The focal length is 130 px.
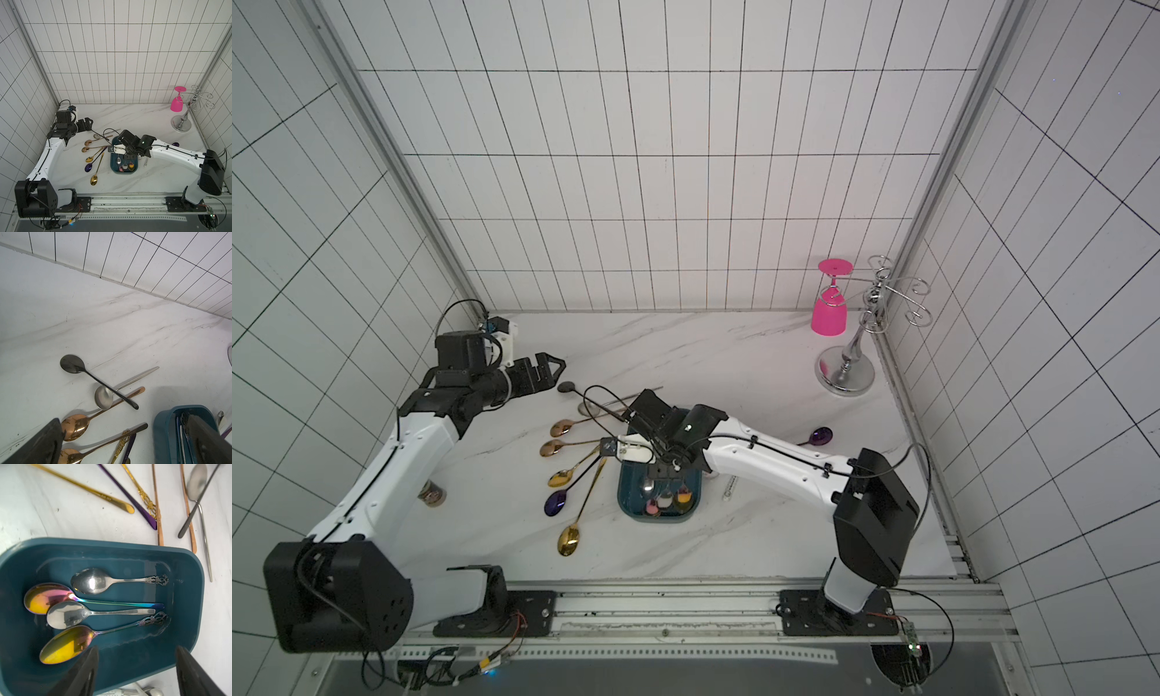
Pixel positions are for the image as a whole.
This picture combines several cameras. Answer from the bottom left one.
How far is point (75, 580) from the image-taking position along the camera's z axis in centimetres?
19.0

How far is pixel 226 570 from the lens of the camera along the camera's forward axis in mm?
270

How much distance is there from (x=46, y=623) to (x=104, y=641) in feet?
0.28

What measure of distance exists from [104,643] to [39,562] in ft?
0.47

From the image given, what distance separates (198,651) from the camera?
281 millimetres

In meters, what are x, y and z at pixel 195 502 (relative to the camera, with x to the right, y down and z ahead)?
(0.152, -0.139, 0.225)

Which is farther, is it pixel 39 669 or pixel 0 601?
pixel 39 669

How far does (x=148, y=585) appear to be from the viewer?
0.22 metres

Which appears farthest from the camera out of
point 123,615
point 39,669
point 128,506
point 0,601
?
point 123,615

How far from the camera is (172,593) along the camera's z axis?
0.23 meters

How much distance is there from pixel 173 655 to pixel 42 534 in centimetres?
24.7

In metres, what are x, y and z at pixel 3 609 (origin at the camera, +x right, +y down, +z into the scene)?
(-0.097, 0.024, 0.133)

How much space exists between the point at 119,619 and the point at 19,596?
132 mm

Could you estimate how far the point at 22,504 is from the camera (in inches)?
6.76

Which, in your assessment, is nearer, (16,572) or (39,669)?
(16,572)

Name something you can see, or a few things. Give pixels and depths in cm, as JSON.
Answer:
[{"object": "ornate handle", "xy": [152, 619], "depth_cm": 23.3}, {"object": "teal storage box", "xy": [16, 576], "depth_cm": 15.0}]

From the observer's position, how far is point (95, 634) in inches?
8.22

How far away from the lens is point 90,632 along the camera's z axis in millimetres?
201
